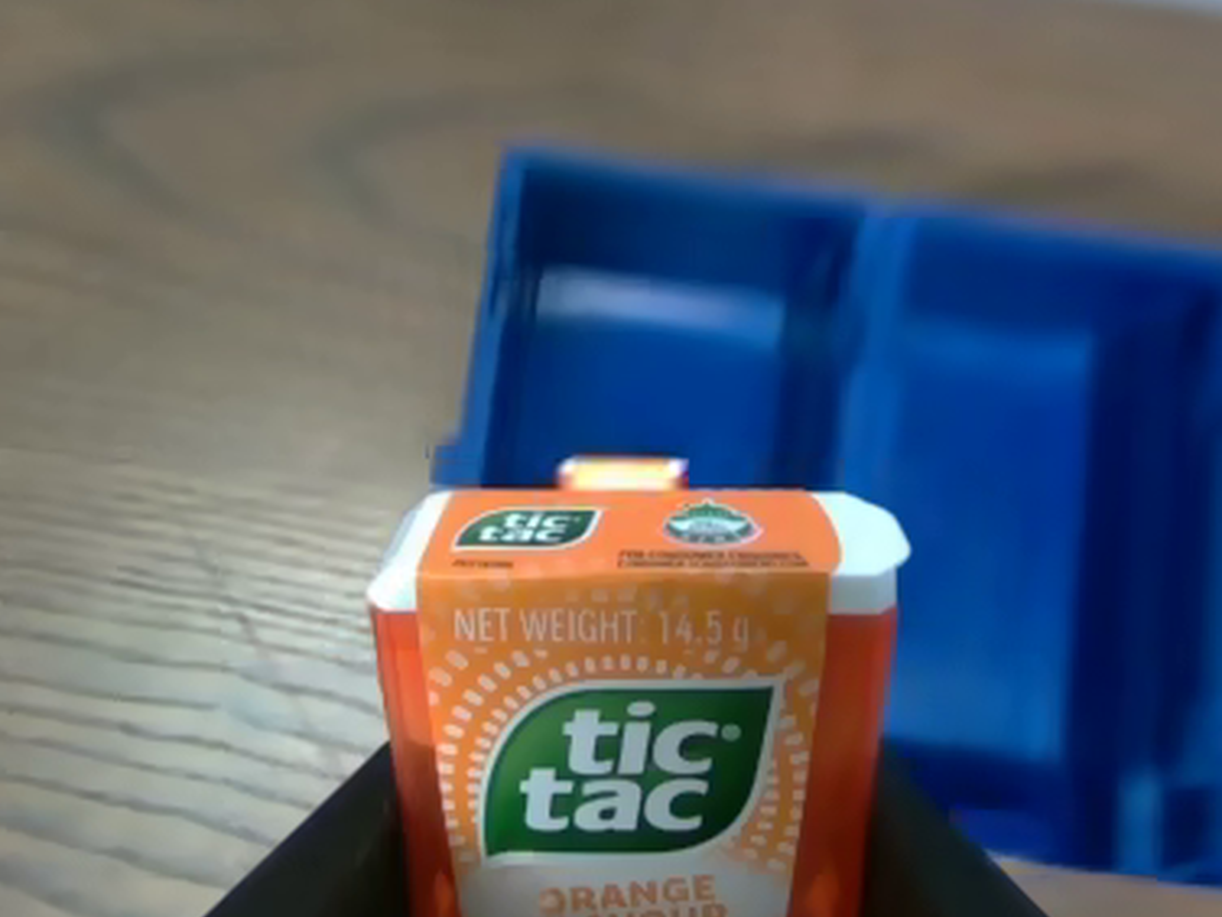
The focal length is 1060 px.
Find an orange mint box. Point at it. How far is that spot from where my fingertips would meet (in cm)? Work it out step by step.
Where the fingertips would meet: pixel (617, 812), depth ≈ 9.6 cm
Orange mint box: pixel (632, 635), depth ≈ 7.4 cm
Ahead = object depth - fingertip depth = 7.4 - 9.6 = -2.2 cm
Right of the fingertips ≈ 0.1 cm
Down from the fingertips ≈ -2.1 cm
Straight-line distance = √(ahead² + right² + down²) = √((-2.2)² + 0.1² + (-2.1)²) = 3.0 cm
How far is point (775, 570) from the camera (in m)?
0.072
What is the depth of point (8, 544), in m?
0.326
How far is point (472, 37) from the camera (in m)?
0.358
